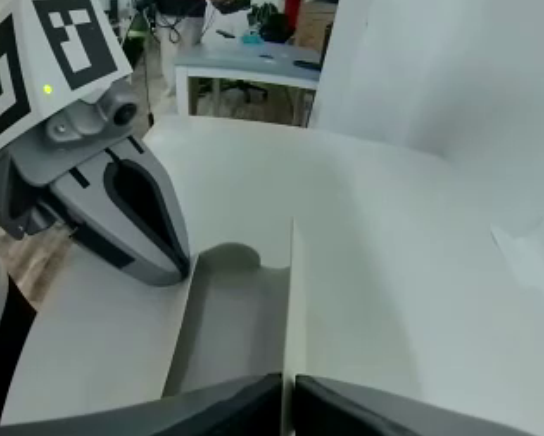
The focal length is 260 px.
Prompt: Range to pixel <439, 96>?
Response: Seen from the camera, pixel <439, 96> lies at a depth of 53.4 cm.

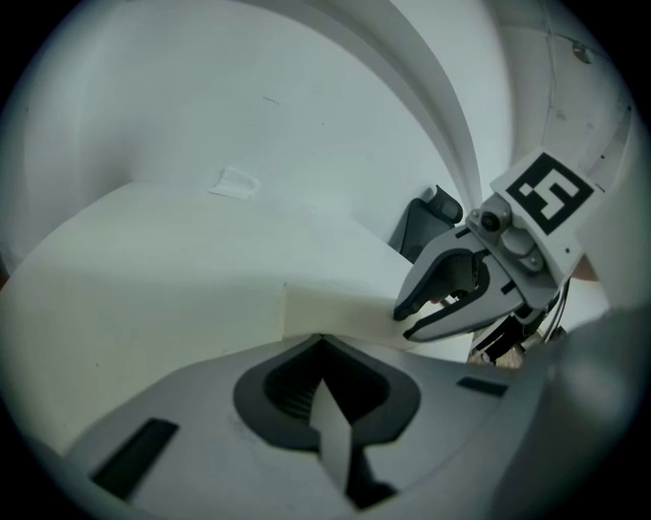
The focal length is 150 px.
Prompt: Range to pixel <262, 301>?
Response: Seen from the camera, pixel <262, 301> lies at a depth of 14.5 cm.

